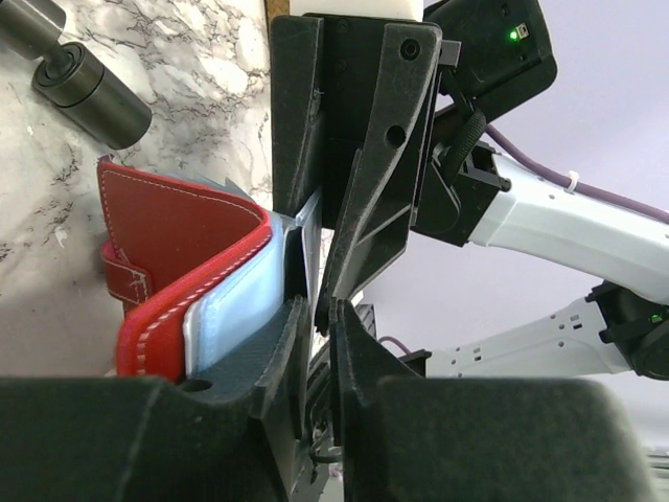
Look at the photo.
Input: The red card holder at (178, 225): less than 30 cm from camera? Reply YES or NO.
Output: YES
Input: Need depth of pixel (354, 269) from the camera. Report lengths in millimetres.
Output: 172 mm from the camera.
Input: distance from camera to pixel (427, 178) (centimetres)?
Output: It's about 26.0 cm away.
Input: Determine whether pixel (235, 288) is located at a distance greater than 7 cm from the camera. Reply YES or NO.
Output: YES
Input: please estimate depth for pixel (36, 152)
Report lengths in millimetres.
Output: Around 169 mm.
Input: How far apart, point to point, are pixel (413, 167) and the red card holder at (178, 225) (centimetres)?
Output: The distance is about 10.2 cm.
